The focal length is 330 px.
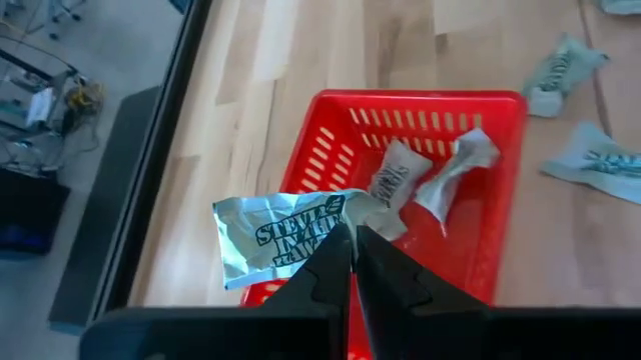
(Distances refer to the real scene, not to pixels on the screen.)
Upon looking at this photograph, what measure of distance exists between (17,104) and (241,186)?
140.23 inches

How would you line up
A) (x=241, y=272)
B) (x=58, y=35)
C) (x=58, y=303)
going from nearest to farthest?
(x=241, y=272)
(x=58, y=303)
(x=58, y=35)

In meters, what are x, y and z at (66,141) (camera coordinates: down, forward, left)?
(-0.313, 2.418, 1.935)

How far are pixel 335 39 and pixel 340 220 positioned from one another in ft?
0.743

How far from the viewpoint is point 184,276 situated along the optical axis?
27.3 cm

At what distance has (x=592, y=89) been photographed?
179 millimetres

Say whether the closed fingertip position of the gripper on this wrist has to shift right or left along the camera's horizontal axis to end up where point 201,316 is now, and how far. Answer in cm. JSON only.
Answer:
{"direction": "left", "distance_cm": 2.3}

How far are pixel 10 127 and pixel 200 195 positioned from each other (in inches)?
127.71

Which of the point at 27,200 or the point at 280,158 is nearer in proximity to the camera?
the point at 280,158

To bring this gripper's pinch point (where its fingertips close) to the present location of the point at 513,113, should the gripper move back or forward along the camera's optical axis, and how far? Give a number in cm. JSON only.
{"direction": "forward", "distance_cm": 3.2}

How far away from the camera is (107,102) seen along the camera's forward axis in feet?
7.599

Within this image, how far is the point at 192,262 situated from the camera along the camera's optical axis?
275mm

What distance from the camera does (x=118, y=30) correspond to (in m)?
2.644

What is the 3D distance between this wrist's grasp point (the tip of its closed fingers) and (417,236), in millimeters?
97

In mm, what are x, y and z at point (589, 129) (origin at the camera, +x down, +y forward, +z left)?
(-26, 156, -129)

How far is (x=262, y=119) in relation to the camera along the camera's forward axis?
0.963 feet

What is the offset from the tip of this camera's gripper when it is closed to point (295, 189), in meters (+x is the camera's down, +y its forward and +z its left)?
(-0.015, 0.079, 0.026)

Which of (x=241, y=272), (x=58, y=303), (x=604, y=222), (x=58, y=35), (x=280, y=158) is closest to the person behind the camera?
(x=241, y=272)

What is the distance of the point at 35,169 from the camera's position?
2.338 metres

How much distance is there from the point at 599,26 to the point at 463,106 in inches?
4.48

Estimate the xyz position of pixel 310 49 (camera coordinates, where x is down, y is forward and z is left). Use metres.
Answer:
(-0.122, 0.296, 0.011)

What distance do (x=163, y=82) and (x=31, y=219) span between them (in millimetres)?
2334

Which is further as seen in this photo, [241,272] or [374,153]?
[374,153]

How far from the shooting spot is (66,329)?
1678 millimetres

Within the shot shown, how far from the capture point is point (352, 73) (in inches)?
10.39

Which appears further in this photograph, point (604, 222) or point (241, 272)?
point (604, 222)

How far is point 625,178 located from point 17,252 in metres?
2.688
